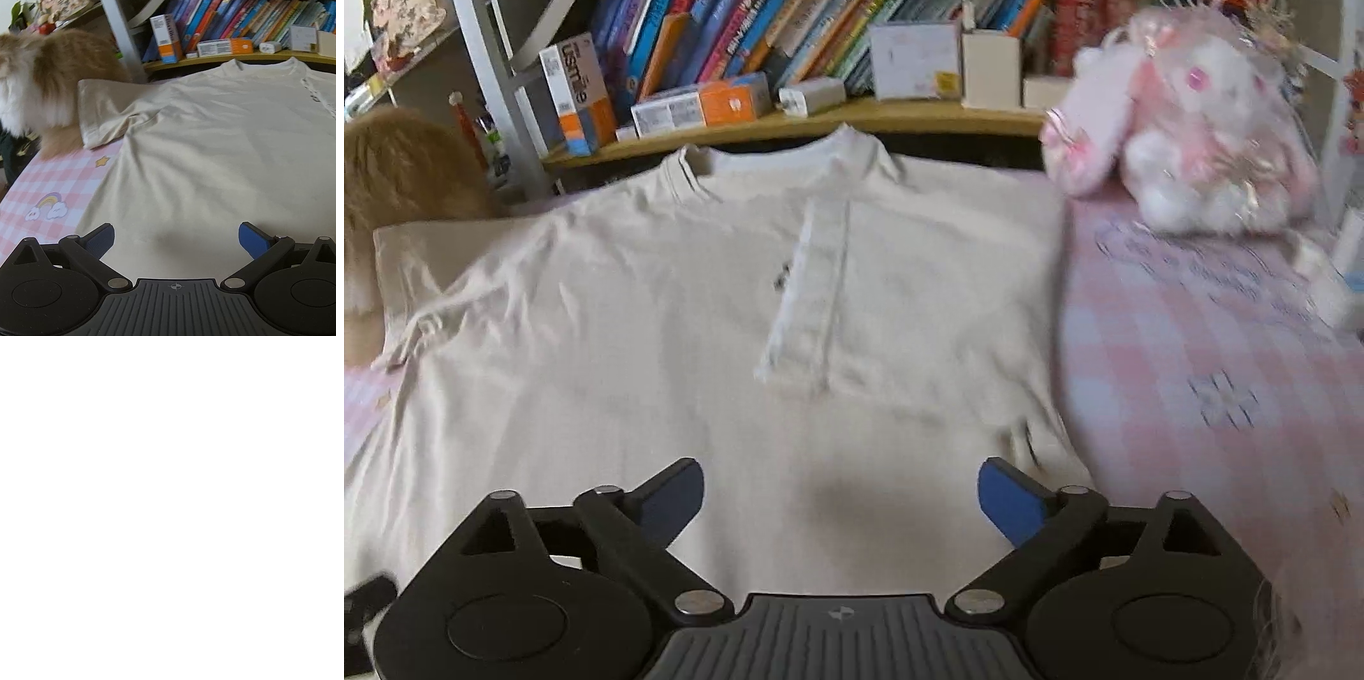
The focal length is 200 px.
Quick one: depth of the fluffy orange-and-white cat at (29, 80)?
The depth of the fluffy orange-and-white cat at (29, 80) is 27.0 centimeters.
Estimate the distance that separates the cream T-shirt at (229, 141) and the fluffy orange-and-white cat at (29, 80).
The distance from the cream T-shirt at (229, 141) to the fluffy orange-and-white cat at (29, 80) is 35.0 centimeters.
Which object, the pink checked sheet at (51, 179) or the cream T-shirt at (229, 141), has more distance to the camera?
Between the pink checked sheet at (51, 179) and the cream T-shirt at (229, 141), the more distant from the lens is the pink checked sheet.
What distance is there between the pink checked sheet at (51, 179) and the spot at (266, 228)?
Between the pink checked sheet at (51, 179) and the spot at (266, 228), the distance is 32.9 centimeters.
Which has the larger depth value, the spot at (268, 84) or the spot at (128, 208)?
Looking at the spot at (268, 84) and the spot at (128, 208), the one further back is the spot at (268, 84).
